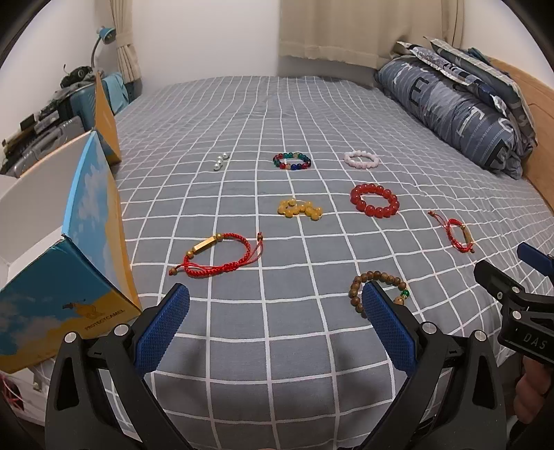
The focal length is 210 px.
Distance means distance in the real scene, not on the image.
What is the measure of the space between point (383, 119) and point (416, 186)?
1.685 ft

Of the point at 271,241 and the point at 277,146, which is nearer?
the point at 271,241

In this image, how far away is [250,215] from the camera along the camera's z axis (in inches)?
10.20

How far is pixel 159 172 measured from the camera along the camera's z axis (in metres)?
0.337

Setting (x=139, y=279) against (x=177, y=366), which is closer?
(x=177, y=366)

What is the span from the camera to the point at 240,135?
0.463m

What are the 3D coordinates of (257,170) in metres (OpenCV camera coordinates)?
(-0.029, -0.093, 0.338)

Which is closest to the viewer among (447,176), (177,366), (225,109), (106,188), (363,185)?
(177,366)

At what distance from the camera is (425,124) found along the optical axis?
2.360ft

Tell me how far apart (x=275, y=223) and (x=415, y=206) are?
0.223 metres

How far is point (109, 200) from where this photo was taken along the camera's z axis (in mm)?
210

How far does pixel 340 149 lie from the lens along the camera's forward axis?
16.47 inches

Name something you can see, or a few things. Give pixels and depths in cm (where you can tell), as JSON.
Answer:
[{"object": "rolled blue quilt", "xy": [456, 110]}, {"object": "red bead bracelet", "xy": [374, 200]}, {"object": "lamp", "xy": [103, 37]}, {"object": "gold bar", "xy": [204, 245], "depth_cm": 21.7}, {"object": "grey checked bedsheet", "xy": [277, 339], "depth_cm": 15.7}, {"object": "brown wooden bead bracelet", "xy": [377, 276]}]

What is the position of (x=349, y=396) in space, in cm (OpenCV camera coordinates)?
(5.7, 13.0, 11.8)

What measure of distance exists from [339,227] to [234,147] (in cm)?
27.8

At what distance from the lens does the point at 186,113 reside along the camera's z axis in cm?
66.5

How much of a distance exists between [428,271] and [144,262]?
1.061 feet

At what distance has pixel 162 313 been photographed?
3.11 inches
